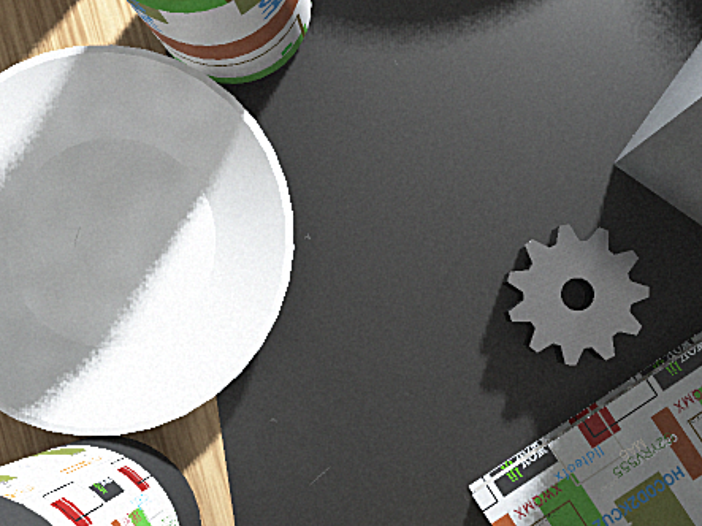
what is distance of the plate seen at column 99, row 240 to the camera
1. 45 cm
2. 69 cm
1
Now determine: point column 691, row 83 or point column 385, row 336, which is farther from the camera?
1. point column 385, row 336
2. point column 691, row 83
1
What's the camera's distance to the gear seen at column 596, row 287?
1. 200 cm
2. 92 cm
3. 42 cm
3
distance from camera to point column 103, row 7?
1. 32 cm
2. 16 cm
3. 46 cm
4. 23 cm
3
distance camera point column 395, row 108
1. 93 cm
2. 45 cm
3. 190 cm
2
